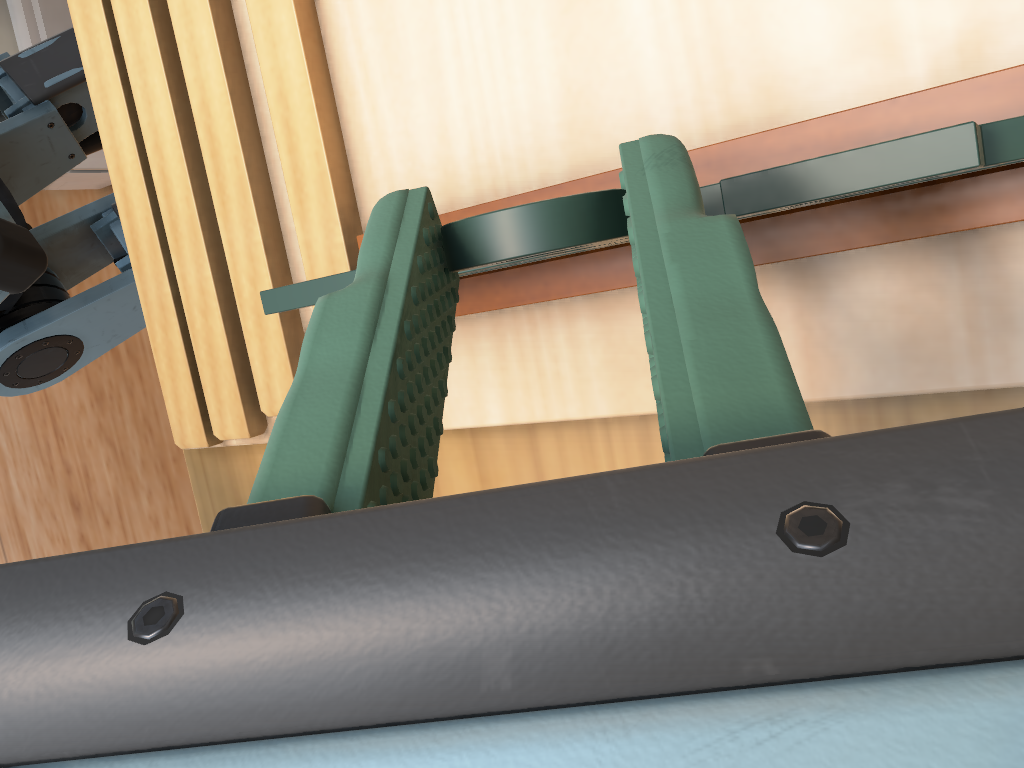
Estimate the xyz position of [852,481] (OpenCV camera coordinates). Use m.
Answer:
(0.024, 0.007, 0.061)

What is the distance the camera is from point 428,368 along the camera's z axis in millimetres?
123

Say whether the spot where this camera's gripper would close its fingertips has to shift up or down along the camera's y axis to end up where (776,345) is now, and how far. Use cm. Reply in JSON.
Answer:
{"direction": "down", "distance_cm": 2.6}

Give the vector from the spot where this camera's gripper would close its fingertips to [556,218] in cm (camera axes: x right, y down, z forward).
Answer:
(0.3, 0.4, -1.6)

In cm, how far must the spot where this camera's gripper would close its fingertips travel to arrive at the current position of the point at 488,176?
19.9

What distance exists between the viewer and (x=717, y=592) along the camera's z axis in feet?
0.187

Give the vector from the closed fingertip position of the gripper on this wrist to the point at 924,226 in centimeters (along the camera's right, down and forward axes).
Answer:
(11.3, -1.5, 9.2)

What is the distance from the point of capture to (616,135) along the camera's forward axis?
0.309 m

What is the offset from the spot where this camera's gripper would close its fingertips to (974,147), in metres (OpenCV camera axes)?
(0.077, -0.012, 0.000)

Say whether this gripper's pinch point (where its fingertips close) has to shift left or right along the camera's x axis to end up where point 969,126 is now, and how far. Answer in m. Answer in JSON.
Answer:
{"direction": "right", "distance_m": 0.076}

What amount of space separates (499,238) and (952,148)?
3.29 inches

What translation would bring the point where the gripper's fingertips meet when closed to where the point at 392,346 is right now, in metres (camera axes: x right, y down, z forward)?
(-0.020, 0.025, -0.038)

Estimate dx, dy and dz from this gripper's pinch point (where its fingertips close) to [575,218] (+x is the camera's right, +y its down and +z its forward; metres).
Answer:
(0.006, 0.004, -0.015)

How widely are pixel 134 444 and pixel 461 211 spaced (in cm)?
193.3

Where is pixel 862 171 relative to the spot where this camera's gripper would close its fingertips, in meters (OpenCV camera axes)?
(0.061, -0.010, 0.010)

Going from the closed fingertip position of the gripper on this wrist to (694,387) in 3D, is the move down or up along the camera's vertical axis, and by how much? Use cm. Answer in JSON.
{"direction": "down", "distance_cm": 3.0}

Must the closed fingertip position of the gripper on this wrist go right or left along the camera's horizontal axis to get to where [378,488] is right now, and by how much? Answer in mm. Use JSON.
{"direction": "left", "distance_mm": 19}

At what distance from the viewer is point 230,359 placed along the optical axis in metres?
0.428

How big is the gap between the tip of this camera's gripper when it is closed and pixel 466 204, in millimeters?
206

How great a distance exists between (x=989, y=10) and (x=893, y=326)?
93 mm
